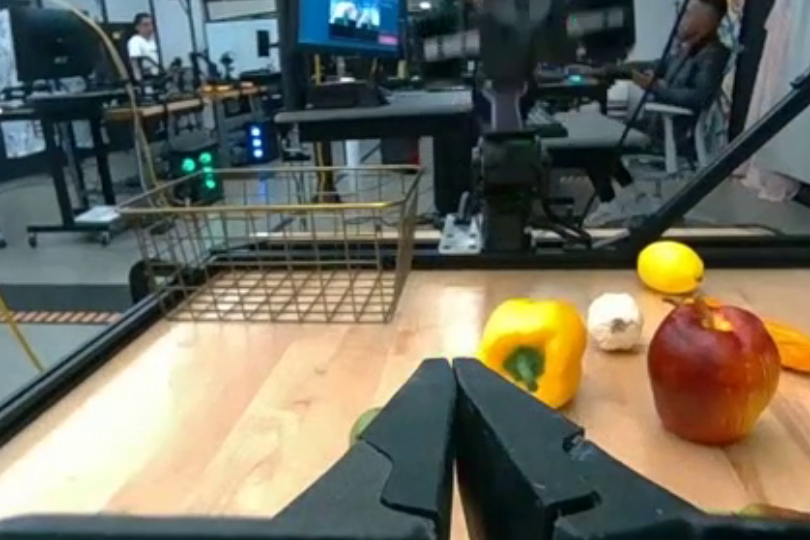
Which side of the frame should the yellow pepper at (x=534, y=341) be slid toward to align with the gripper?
left

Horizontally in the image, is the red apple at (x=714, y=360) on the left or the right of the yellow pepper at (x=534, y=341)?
right

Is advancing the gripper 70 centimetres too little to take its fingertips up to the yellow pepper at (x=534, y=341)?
no

